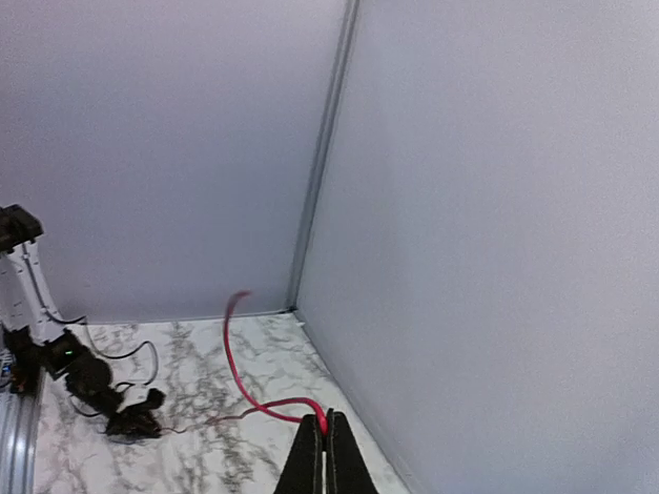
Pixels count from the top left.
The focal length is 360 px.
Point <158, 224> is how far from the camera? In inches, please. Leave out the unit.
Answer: 33.6
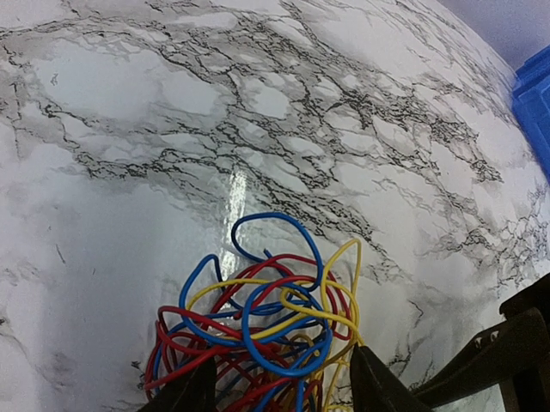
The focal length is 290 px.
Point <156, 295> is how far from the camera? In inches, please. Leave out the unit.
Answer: 4.3
